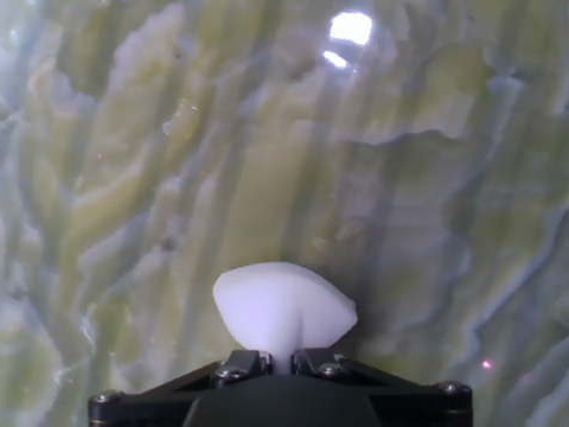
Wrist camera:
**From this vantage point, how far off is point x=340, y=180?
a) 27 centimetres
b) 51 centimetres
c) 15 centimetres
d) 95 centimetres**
a) 27 centimetres

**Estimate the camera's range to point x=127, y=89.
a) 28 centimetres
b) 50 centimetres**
a) 28 centimetres

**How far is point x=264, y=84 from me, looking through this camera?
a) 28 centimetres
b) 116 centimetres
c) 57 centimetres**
a) 28 centimetres

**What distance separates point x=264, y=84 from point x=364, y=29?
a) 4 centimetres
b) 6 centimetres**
b) 6 centimetres

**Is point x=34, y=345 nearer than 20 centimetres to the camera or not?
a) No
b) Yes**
a) No

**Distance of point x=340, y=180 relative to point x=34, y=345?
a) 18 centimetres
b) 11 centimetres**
a) 18 centimetres

